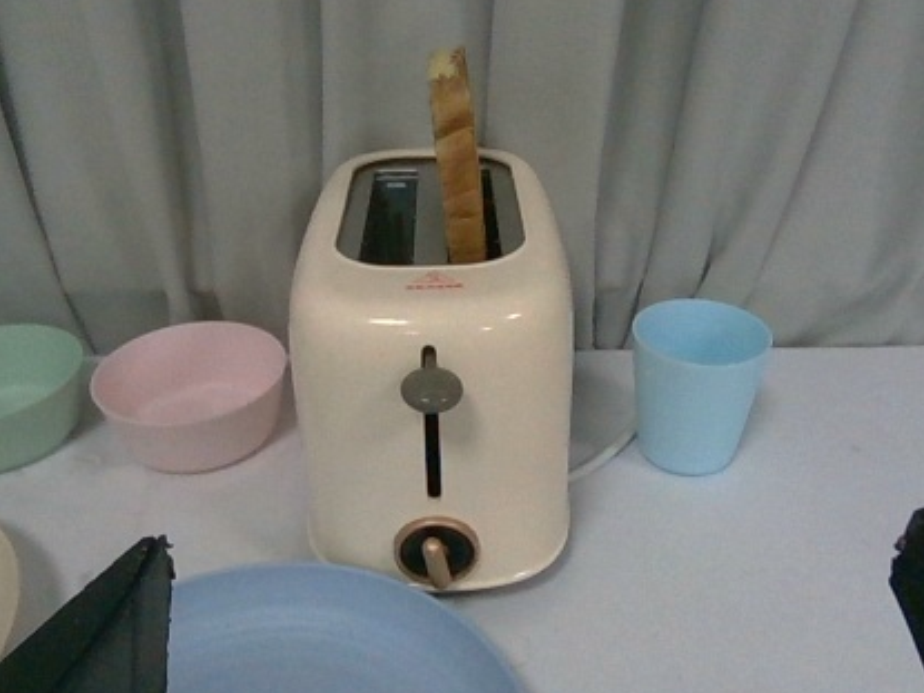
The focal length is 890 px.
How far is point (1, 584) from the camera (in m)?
0.42
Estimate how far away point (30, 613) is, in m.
0.43
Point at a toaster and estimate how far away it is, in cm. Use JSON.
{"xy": [433, 366], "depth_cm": 35.8}
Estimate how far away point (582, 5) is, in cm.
46.5
